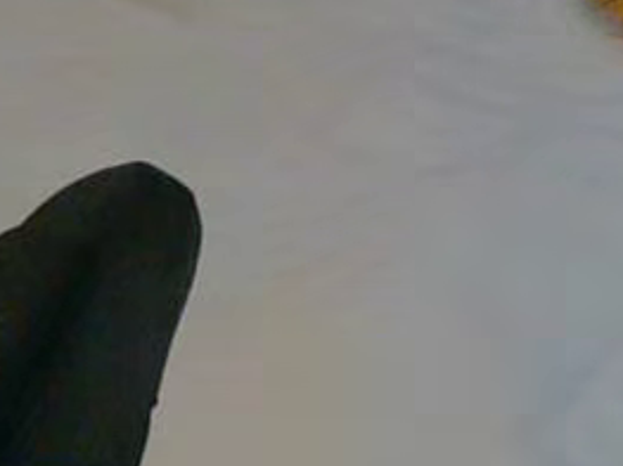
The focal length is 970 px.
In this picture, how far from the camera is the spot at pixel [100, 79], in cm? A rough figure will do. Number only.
54
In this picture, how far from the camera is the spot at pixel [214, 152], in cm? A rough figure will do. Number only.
47
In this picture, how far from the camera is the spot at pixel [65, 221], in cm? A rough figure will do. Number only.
9
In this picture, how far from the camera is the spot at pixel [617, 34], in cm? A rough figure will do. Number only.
51
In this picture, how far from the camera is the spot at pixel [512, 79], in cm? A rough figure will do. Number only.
49
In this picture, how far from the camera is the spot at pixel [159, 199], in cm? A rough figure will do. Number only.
10
